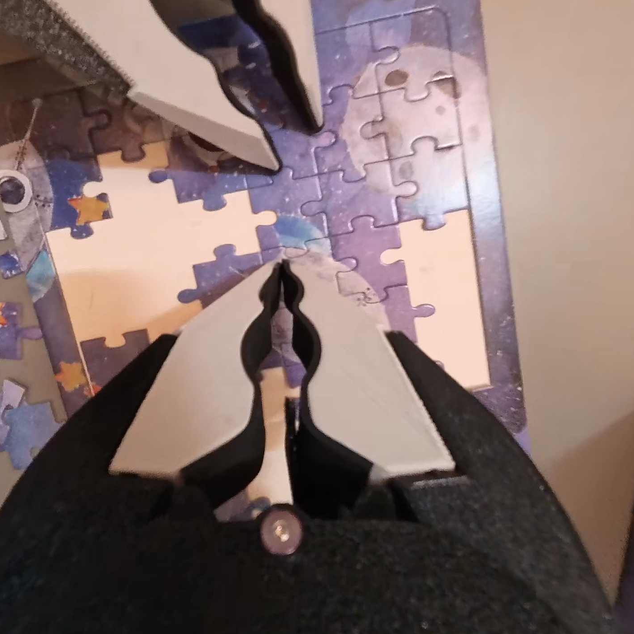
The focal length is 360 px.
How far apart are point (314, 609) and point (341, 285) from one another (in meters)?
0.130

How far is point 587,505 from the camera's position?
195 millimetres

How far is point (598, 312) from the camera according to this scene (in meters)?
0.177

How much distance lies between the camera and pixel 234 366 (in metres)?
0.084

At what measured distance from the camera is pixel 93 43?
84 mm

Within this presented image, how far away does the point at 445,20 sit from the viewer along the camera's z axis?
0.148 metres

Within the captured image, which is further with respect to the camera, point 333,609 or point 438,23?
point 438,23

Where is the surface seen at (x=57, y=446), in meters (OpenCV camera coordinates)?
(-0.049, 0.024, 0.065)

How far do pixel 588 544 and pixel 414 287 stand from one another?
15.9 centimetres

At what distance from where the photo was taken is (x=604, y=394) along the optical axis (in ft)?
0.606

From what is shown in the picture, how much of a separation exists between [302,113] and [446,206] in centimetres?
7.4

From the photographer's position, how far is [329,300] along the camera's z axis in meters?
0.109

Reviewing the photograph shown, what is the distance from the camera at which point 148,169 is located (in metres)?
0.149

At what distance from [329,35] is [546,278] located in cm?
14.2

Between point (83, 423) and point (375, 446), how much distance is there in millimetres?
57

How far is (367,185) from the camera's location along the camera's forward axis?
158mm

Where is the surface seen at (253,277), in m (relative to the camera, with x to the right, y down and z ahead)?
(-0.022, -0.014, 0.119)

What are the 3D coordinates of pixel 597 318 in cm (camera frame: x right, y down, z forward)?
(12.6, 0.0, 17.7)

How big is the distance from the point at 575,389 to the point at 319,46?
19.2 centimetres
